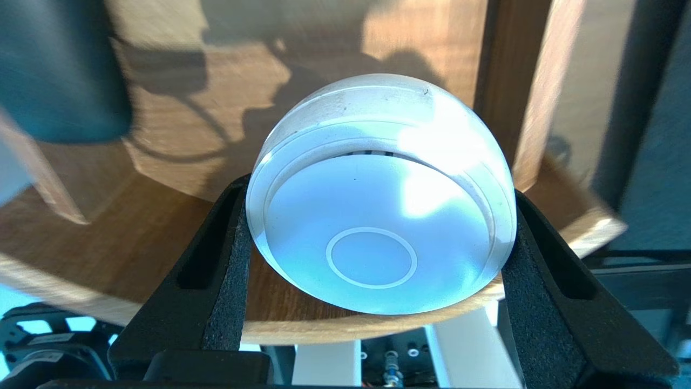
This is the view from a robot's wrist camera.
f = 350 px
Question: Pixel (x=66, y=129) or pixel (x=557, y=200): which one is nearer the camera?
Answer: pixel (x=66, y=129)

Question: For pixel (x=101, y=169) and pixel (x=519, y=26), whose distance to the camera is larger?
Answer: pixel (x=101, y=169)

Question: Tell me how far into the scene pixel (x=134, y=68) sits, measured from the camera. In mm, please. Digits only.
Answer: 224

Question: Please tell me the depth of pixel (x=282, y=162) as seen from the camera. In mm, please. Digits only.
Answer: 93

